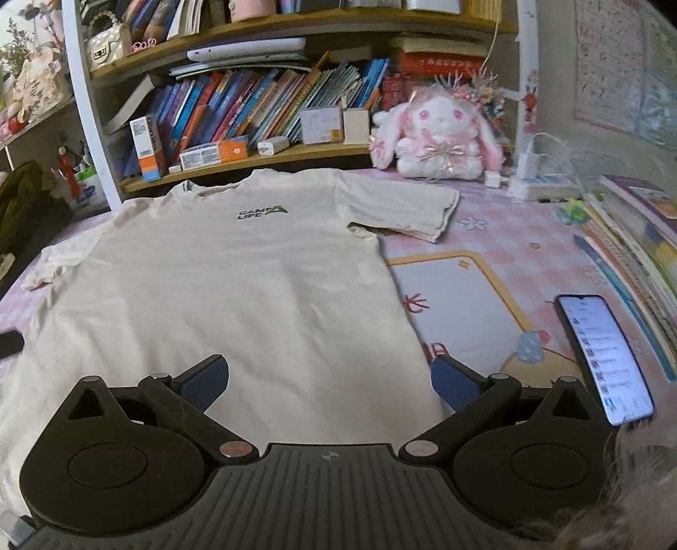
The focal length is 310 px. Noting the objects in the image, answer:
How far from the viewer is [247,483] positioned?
0.046m

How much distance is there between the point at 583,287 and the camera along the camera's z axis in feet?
0.922

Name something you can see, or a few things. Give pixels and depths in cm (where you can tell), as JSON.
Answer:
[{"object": "power strip", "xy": [542, 186], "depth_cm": 43.8}, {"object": "pink plush rabbit", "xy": [440, 140], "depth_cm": 47.6}, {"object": "lit phone", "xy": [605, 356]}, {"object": "cream T-shirt", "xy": [220, 288], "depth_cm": 32.8}, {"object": "pink checked table", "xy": [508, 220], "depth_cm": 40.1}]

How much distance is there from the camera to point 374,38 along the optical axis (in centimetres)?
55.1

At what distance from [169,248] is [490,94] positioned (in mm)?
682

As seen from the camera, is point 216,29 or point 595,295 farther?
point 216,29

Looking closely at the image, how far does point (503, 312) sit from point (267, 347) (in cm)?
22.1

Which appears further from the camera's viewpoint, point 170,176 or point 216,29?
point 170,176

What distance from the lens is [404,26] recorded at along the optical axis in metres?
0.484

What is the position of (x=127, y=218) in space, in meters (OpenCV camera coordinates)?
(-0.382, -0.120, 0.505)

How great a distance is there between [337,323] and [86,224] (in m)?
0.657

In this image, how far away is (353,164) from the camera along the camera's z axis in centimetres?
61.2

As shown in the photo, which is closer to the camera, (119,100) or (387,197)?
(387,197)

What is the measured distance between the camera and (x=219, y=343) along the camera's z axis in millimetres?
267

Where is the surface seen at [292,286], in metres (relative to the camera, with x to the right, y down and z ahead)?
(-0.037, 0.005, 0.318)

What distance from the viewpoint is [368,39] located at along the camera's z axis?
21.75 inches

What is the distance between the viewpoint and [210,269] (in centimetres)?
35.8

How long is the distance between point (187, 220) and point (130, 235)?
11.0 cm
